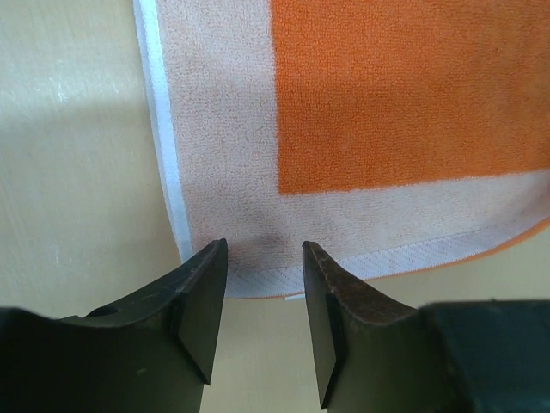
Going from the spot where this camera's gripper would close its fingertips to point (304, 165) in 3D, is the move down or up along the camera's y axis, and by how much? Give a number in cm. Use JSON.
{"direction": "up", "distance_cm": 3.8}

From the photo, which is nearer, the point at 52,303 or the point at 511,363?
the point at 511,363

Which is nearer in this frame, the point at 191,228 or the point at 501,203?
the point at 191,228

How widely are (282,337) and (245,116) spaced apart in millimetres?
126

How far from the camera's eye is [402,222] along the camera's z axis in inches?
7.33

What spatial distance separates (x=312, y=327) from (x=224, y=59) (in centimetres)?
11.4

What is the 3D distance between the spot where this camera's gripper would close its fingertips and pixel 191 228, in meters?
0.04

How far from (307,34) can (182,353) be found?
13.6cm

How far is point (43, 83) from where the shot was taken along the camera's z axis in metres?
0.13

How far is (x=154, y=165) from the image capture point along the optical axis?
0.496 feet

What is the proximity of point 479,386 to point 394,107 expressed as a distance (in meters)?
0.16

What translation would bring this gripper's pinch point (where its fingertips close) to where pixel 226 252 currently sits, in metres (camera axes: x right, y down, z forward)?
(-0.018, 0.003, 0.009)

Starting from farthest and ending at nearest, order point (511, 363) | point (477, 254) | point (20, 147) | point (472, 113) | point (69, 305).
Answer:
point (477, 254)
point (472, 113)
point (69, 305)
point (20, 147)
point (511, 363)

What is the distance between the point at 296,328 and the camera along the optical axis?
197 mm

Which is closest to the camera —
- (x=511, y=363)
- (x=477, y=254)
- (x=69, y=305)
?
(x=511, y=363)

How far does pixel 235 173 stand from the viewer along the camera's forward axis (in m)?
0.15

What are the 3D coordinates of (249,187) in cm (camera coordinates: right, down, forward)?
(-1.3, -1.1, 15.7)

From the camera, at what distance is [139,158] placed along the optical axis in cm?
14.9

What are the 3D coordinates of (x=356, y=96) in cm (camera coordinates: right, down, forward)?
(3.8, -5.5, 16.1)

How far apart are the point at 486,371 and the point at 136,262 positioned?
157mm

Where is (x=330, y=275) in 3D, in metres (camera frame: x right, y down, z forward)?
(0.016, 0.019, 0.100)

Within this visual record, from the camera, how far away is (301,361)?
20.4cm

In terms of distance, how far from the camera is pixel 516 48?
182 mm

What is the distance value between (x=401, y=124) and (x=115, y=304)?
153 millimetres

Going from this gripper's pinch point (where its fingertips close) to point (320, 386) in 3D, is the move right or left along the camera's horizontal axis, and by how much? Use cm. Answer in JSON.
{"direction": "right", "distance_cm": 2.0}

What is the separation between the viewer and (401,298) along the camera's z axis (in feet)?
0.69
